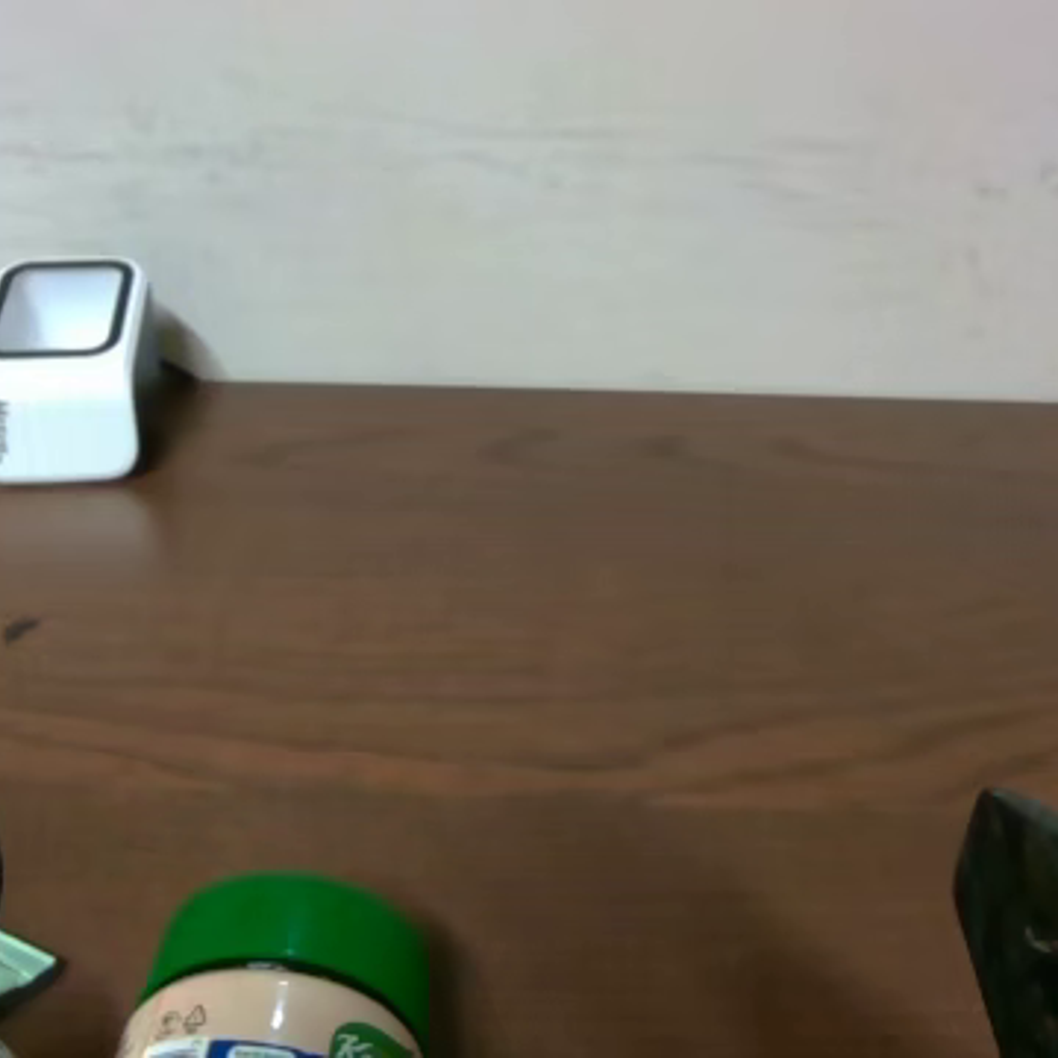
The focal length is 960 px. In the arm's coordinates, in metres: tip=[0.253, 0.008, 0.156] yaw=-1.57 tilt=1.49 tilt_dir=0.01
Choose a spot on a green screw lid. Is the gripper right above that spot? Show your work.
Green screw lid: at (295, 921)
Going straight down, the gripper lands: below the image
Gap right in the image ≈ -0.040 m
Gap up in the image ≈ 0.071 m
Image right, in the arm's axes = (cos(yaw), sin(yaw)) = (cos(-1.57), sin(-1.57)) = (0.001, -1.000)
Image up, in the arm's axes = (-sin(yaw), cos(yaw)) = (1.000, 0.001)
Move = gap right * image right + gap up * image up = -0.040 * (0.001, -1.000) + 0.071 * (1.000, 0.001) = (0.071, 0.040) m
New position = tip + move = (0.253, 0.008) + (0.071, 0.040) = (0.324, 0.048) m
Distance to move = sqrt(0.071^2 + 0.040^2) = 0.081 m
Lined up (within 0.02 m)? 0.081 >= 0.02, so no
